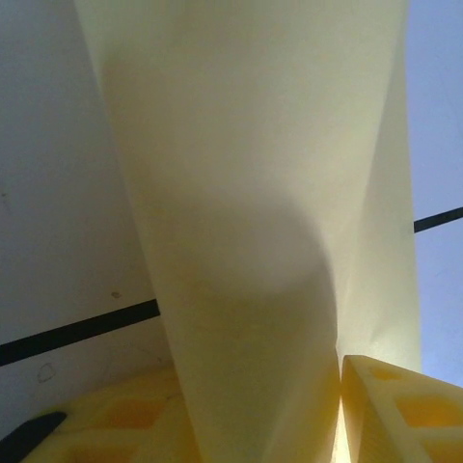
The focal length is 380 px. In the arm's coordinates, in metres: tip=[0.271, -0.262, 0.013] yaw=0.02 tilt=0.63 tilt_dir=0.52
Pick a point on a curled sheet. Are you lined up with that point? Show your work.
Curled sheet: pixel (258, 116)
Going straight down, the gripper lands at: (277, 372)
Gap right in the image ≈ -0.002 m
Gap up in the image ≈ 0.061 m
Image right, in the arm's axes = (cos(yaw), sin(yaw)) = (cos(0.02), sin(0.02)) = (1.000, 0.020)
Image up, in the arm's axes = (-sin(yaw), cos(yaw)) = (-0.020, 1.000)
Move = gap right * image right + gap up * image up = -0.002 * (1.000, 0.020) + 0.061 * (-0.020, 1.000) = (-0.003, 0.061) m
Target = tip + move = (0.271, -0.262) + (-0.003, 0.061) = (0.268, -0.201) m
Distance to move = sqrt((-0.003)^2 + 0.061^2) = 0.061 m
Lined up (within 0.02 m)? 0.061 >= 0.02, so no
